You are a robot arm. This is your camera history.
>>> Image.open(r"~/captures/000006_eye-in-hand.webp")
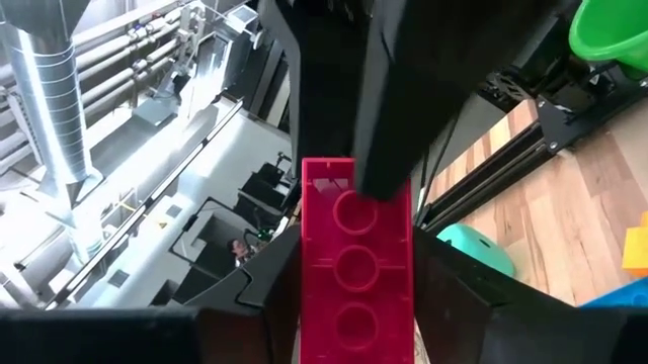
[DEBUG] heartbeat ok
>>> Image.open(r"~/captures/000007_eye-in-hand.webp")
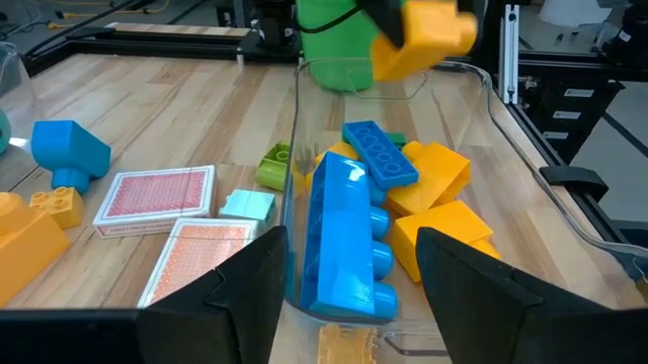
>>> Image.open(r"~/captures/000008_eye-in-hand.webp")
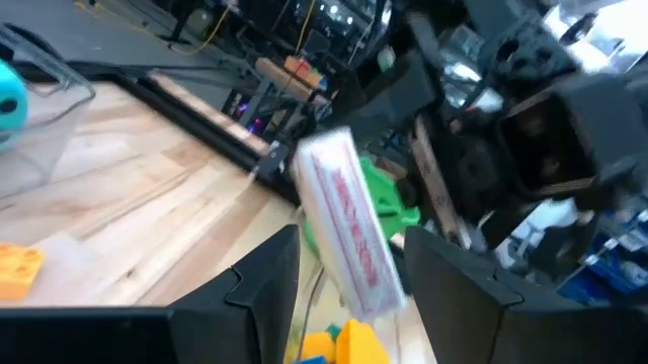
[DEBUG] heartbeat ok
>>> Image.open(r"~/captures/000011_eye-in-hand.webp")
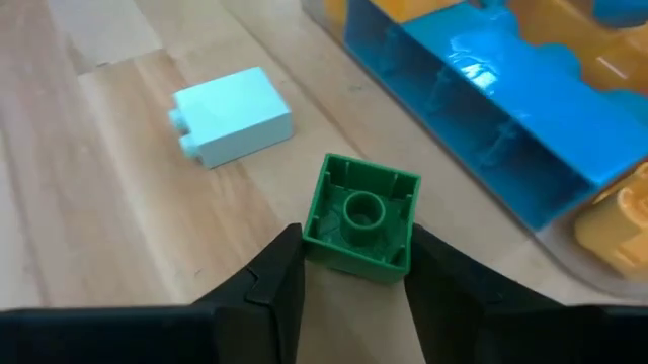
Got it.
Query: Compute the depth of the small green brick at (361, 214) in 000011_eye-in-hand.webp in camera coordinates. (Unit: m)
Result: Approximately 0.11 m.
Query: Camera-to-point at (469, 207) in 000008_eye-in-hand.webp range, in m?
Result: Approximately 0.18 m.
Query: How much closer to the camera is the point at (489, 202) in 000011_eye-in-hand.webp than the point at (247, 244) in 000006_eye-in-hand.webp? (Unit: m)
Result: 4.16 m.
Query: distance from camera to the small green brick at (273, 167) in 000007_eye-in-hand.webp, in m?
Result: Approximately 0.32 m.
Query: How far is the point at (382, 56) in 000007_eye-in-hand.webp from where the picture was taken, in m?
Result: Approximately 0.25 m.
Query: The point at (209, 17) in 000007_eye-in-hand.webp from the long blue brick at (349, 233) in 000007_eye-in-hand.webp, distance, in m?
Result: Approximately 3.84 m.
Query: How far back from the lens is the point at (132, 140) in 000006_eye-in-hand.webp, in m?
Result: Approximately 3.38 m.
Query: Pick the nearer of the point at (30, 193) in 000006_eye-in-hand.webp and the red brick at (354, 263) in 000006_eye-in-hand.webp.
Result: The red brick at (354, 263) in 000006_eye-in-hand.webp.
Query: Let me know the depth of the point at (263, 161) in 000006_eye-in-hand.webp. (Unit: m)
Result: Approximately 4.82 m.
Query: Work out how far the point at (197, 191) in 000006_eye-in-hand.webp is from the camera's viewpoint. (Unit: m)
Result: Approximately 4.42 m.
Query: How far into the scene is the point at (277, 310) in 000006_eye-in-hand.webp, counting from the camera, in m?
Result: Approximately 0.07 m.
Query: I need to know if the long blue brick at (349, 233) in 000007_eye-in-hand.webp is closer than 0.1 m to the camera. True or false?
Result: False.
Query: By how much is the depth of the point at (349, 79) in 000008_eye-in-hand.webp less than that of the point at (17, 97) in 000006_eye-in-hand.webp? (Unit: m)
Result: 1.85 m.
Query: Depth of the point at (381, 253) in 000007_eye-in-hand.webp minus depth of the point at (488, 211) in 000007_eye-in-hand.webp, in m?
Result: Approximately -0.08 m.
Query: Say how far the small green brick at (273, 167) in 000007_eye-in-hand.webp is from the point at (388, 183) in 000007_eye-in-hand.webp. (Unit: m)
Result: Approximately 0.12 m.
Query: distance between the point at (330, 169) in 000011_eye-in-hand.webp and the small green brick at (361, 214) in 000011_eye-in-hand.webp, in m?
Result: Approximately 0.02 m.
